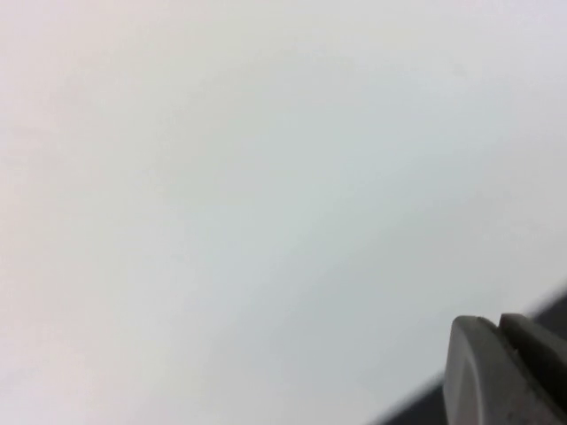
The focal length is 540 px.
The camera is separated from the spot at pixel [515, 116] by 52.9cm.
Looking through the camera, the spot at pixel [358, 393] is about 66.7cm away.
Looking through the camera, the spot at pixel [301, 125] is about 45.6cm away.
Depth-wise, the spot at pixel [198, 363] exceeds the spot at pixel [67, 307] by 8.5cm.
